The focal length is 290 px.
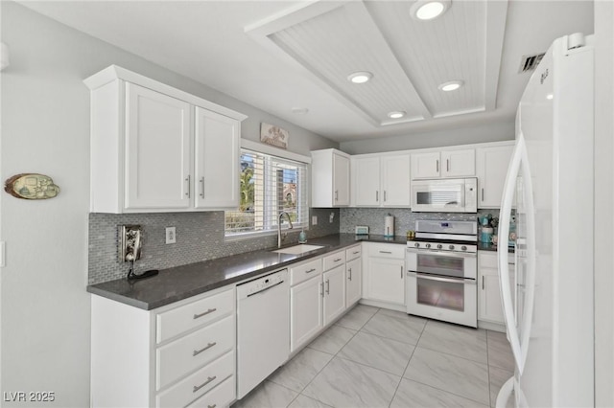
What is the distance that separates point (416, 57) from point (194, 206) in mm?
1934

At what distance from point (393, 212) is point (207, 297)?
3294 mm

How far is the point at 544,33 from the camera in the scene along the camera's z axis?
1.79 m

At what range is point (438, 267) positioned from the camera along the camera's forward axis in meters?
3.47

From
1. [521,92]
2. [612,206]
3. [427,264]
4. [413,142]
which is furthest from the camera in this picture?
[413,142]

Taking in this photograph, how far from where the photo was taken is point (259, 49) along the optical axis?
6.48 feet

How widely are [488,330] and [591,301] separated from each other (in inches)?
119

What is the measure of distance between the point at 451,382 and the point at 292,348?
1298 mm

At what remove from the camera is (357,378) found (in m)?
2.34

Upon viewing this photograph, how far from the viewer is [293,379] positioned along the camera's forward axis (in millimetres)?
2328

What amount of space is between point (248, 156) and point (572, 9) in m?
2.58

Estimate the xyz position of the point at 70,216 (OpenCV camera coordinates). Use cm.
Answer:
(-138, 8, 169)

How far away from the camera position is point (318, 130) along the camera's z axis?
13.4 feet

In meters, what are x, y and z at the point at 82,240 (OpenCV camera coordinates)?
(-1.35, 0.22, 1.74)

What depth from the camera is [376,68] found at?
7.38 feet

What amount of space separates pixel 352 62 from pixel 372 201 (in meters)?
2.48

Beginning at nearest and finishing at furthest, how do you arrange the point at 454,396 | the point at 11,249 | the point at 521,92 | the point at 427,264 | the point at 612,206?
1. the point at 612,206
2. the point at 11,249
3. the point at 454,396
4. the point at 521,92
5. the point at 427,264

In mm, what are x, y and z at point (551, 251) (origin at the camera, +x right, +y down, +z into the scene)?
(693, 135, 822)

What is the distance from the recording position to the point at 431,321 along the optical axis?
3.48m

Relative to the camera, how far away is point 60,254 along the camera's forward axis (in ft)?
5.41

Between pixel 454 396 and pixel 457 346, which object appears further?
pixel 457 346

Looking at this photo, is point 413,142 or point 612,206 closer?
point 612,206

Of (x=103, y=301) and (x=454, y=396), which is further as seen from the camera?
(x=454, y=396)
